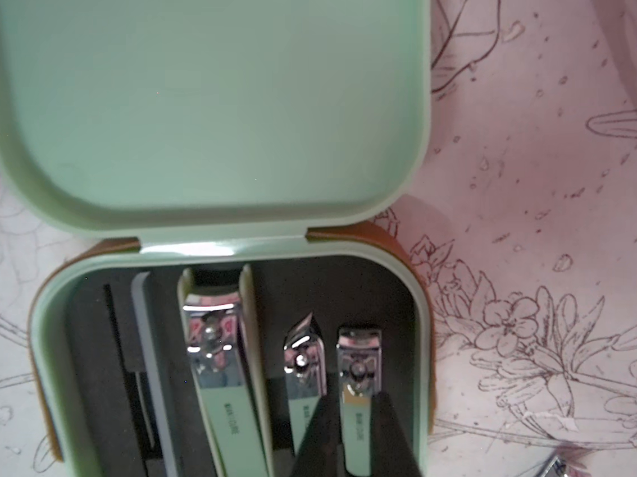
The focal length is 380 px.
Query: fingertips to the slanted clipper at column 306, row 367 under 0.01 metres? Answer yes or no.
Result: No.
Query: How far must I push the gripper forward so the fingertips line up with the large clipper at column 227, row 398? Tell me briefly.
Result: Looks like 0.01 metres.
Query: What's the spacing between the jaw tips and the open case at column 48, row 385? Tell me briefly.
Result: About 0.09 metres.
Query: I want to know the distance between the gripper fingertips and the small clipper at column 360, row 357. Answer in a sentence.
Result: I'd put it at 0.02 metres.
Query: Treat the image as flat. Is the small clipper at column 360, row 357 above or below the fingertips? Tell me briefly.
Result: In the image, the small clipper at column 360, row 357 is above the fingertips.
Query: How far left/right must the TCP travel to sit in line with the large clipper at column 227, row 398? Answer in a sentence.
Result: It comes to 0.04 metres to the left.
